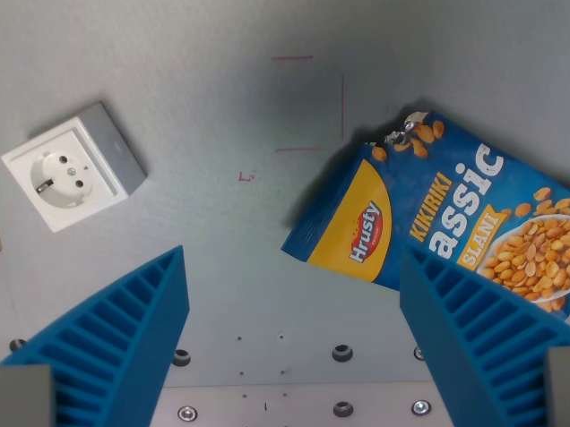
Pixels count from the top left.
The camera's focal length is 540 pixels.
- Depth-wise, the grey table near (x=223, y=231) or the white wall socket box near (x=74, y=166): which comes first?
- The white wall socket box.
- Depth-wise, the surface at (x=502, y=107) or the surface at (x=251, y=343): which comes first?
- The surface at (x=502, y=107).
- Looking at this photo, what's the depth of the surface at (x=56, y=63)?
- About 38.1 centimeters.
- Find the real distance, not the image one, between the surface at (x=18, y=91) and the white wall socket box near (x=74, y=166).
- About 7.1 centimeters.
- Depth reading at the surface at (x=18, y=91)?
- About 38.8 centimeters.
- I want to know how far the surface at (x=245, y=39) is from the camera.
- About 37.7 centimeters.
